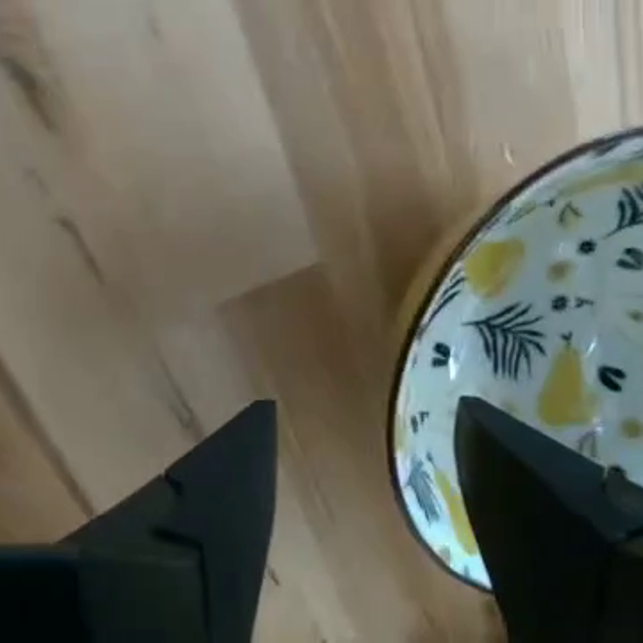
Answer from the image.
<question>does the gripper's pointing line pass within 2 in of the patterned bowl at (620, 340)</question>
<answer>Nope.</answer>
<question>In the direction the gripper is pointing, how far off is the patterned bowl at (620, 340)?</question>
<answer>It's 64 mm.</answer>
